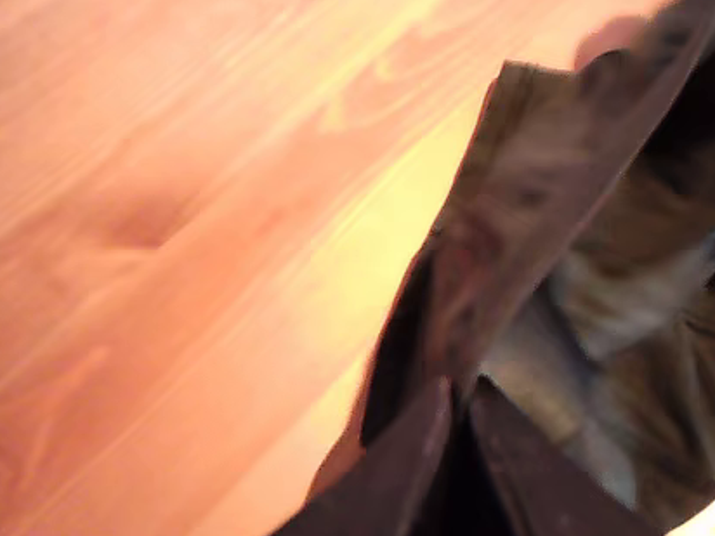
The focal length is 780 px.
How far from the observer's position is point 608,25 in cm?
35.7

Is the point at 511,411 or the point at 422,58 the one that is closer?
the point at 511,411

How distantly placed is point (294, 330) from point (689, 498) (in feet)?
0.52

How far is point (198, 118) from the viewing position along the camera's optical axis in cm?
35.5

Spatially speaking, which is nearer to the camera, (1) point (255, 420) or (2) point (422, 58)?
(1) point (255, 420)

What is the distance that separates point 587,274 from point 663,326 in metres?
0.04

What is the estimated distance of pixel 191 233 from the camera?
33.2cm

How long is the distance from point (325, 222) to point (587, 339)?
117mm

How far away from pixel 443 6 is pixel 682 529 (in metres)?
0.25

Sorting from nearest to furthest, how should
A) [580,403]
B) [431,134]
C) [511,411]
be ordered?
[511,411]
[580,403]
[431,134]

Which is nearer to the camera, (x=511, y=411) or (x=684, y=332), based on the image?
(x=511, y=411)

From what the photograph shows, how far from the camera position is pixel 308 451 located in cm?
29.3

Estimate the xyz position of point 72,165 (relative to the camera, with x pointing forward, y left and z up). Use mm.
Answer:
(350, 121, 44)

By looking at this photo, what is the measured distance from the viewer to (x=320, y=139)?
1.133ft

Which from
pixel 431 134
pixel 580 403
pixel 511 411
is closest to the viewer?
pixel 511 411

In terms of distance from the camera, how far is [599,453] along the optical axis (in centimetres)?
27.6

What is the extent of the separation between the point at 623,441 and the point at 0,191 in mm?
271

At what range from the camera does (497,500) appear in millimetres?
96

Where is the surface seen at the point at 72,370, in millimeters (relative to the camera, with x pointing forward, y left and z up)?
(314, 107, -38)

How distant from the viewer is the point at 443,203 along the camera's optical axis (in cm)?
32.6

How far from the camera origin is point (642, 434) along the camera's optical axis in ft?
0.91

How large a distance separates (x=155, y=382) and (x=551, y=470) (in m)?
0.24

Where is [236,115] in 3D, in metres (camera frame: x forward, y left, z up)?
(0.354, 0.053, 0.068)
